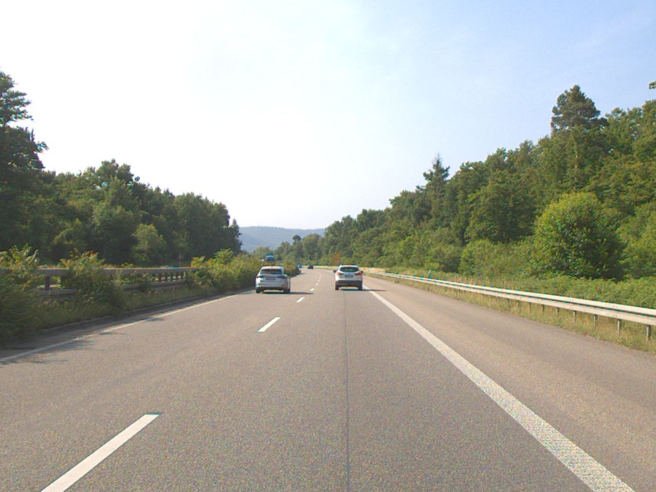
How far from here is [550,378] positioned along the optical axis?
12829 mm

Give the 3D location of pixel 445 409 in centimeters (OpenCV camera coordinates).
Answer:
(131, 173, 1001)

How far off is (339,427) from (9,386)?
16.5 ft

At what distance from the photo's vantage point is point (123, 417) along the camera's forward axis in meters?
9.29

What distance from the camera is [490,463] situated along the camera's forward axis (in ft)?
24.0

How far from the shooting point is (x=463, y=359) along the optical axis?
50.6 ft

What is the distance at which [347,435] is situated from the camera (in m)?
8.36

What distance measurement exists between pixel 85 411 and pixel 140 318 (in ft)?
55.9

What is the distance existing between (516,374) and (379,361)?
2447 mm

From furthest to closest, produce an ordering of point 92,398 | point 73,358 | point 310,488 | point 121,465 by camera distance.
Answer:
point 73,358 → point 92,398 → point 121,465 → point 310,488

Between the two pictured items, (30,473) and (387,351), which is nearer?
(30,473)

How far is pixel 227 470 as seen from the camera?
6.84 metres

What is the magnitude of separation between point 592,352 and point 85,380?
9.44 m

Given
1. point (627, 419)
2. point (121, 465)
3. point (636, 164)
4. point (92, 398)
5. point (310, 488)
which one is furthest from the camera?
point (636, 164)

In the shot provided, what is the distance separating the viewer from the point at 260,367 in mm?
13864

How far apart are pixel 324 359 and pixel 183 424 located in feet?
20.3

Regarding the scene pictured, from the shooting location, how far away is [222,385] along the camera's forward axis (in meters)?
11.7

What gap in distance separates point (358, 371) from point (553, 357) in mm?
4182

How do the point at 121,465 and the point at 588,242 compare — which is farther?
the point at 588,242

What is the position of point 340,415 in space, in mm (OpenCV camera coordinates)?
(136, 1697, 9505)

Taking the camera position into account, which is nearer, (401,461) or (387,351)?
(401,461)

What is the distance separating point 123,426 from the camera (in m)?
8.76

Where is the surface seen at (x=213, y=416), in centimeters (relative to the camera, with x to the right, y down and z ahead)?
(-118, 169, 947)
